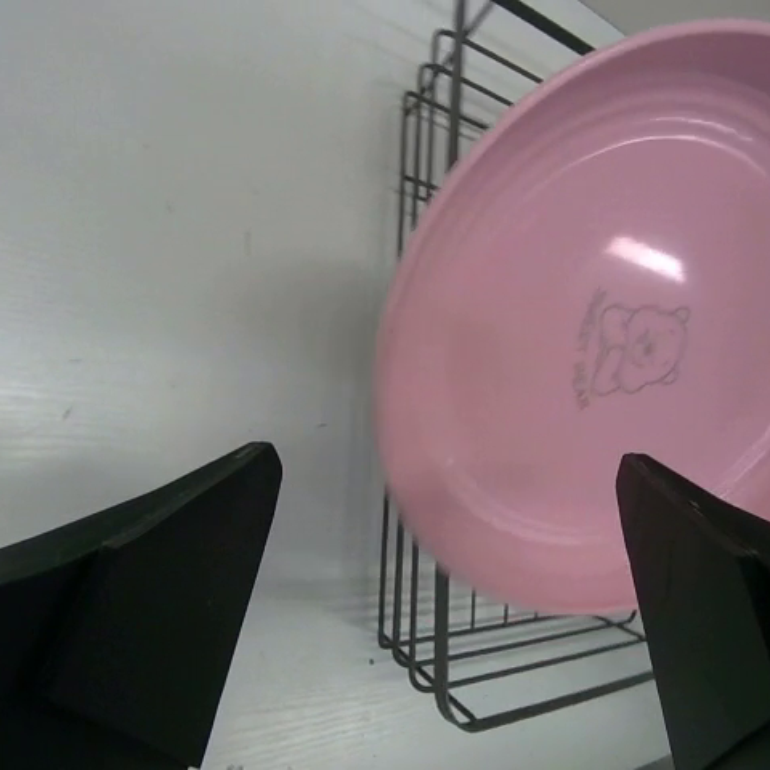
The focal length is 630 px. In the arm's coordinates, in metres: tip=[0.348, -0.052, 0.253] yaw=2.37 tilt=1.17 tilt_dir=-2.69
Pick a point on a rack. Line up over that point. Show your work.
Rack: at (461, 642)
Spot straight below the gripper: (390, 464)
Offset right in the picture: about 0.195 m
Offset up in the picture: about -0.110 m
Picture right, in the arm's axes = (cos(yaw), sin(yaw)) = (cos(2.37), sin(2.37)) = (-0.717, 0.697)
Picture up, in the arm's axes = (-sin(yaw), cos(yaw)) = (-0.697, -0.717)
Move = offset right * picture right + offset up * picture up = 0.195 * (-0.717, 0.697) + (-0.110) * (-0.697, -0.717) = (-0.063, 0.215) m
New position = tip + move = (0.348, -0.052) + (-0.063, 0.215) = (0.285, 0.163) m
Length of the move = sqrt((-0.063)^2 + 0.215^2) = 0.224 m
Already lined up (within 0.02 m)? 0.224 >= 0.02, so no
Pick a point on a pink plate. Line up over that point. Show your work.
Pink plate: at (603, 297)
Spot straight below the gripper: (390, 464)
Offset right in the picture: about 0.062 m
Offset up in the picture: about 0.053 m
Picture right, in the arm's axes = (cos(yaw), sin(yaw)) = (cos(2.37), sin(2.37)) = (-0.717, 0.697)
Picture up, in the arm's axes = (-sin(yaw), cos(yaw)) = (-0.697, -0.717)
Move = offset right * picture right + offset up * picture up = 0.062 * (-0.717, 0.697) + 0.053 * (-0.697, -0.717) = (-0.081, 0.005) m
New position = tip + move = (0.348, -0.052) + (-0.081, 0.005) = (0.267, -0.047) m
Length of the move = sqrt((-0.081)^2 + 0.005^2) = 0.081 m
Already lined up (within 0.02 m)? 0.081 >= 0.02, so no
